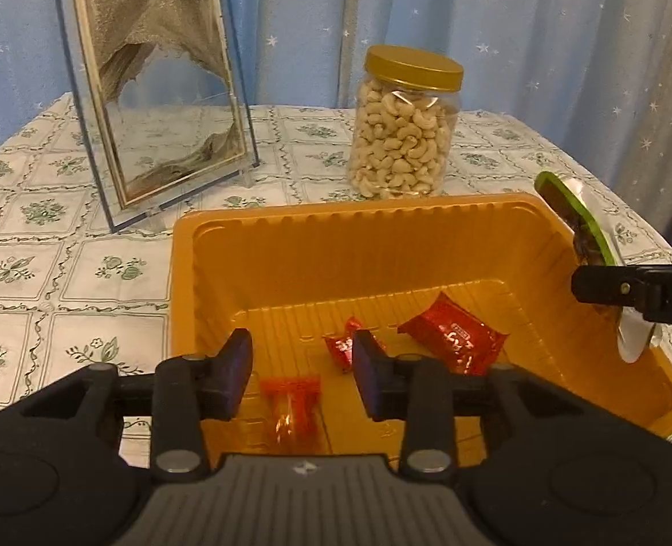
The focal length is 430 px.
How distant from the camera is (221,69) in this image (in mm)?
356

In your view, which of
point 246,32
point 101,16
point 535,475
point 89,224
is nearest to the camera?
point 535,475

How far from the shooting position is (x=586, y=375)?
0.833ft

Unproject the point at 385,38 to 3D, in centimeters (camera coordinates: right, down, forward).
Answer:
(8.6, -37.7, 61.6)

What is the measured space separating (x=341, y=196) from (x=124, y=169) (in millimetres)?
206

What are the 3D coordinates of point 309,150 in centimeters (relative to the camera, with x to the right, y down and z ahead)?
(-3.1, -14.1, 48.2)

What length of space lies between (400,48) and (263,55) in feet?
0.85

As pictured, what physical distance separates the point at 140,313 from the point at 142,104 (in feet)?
0.56

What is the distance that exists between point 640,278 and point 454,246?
0.539 feet

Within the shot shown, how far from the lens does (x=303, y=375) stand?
0.25 meters

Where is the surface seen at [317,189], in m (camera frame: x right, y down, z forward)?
(-0.019, -0.083, 0.419)

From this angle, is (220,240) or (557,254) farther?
(557,254)

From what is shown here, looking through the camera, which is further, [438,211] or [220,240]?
[438,211]

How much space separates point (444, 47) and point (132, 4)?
543mm

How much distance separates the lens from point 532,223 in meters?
0.31

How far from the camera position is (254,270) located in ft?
0.90

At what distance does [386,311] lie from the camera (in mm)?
301

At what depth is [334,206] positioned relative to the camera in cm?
27.3

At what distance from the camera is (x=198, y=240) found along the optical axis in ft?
0.80

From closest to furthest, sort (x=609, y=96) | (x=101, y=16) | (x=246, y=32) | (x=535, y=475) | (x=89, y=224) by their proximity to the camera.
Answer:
(x=535, y=475)
(x=101, y=16)
(x=89, y=224)
(x=246, y=32)
(x=609, y=96)

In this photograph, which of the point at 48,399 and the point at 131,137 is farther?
the point at 131,137

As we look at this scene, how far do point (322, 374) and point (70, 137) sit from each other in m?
0.44

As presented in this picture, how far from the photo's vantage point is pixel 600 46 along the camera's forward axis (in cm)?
69.5
